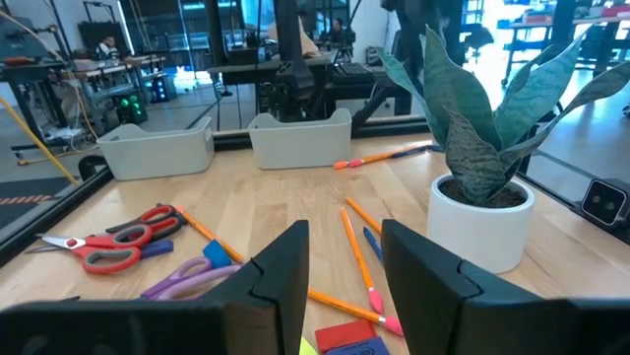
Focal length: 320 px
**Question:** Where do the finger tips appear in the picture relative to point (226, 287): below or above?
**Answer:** above

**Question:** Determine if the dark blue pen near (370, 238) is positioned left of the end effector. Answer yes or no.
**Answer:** no

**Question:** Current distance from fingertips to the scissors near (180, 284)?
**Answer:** roughly 26.7cm

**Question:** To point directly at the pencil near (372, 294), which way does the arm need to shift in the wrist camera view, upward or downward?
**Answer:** down

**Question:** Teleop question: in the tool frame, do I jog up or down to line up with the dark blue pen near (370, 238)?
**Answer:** down

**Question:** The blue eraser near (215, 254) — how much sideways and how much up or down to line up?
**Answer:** left 12.9cm, down 15.1cm

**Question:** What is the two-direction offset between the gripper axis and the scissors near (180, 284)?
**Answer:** left 14.7cm, down 15.0cm

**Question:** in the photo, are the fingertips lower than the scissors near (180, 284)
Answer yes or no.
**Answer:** no

